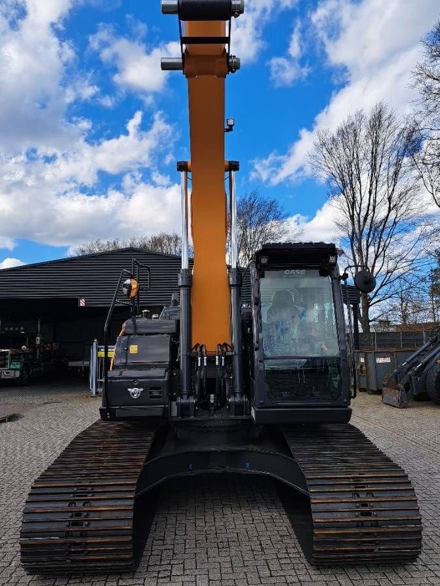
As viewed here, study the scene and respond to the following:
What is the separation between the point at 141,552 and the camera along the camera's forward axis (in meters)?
4.30

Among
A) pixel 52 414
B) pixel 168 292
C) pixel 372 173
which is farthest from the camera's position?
pixel 372 173

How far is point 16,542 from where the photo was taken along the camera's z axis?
4.57 m

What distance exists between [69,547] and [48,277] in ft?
47.0

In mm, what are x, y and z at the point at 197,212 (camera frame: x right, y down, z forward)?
(-246, -862, 5174)

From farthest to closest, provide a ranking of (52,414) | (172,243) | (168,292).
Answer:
(172,243)
(168,292)
(52,414)

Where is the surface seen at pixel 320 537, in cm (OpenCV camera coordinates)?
(78, 190, 383)

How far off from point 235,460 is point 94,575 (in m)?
1.75

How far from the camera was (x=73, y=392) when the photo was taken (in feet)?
57.5

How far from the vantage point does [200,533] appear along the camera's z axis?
474 centimetres

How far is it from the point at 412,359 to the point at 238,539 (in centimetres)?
1020

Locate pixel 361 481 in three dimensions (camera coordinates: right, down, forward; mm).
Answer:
(1180, 1574, 4107)

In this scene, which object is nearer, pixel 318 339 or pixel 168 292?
pixel 318 339

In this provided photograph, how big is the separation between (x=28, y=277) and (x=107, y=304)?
2856mm

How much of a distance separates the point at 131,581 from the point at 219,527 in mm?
1275

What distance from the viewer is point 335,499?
155 inches

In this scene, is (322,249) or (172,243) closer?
(322,249)

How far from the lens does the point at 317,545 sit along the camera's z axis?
384 centimetres

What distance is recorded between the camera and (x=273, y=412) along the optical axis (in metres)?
4.63

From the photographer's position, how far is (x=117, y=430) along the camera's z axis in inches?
221

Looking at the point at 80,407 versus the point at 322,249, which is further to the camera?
the point at 80,407

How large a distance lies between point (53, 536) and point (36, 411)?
1013 centimetres

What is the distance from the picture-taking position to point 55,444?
8.87m
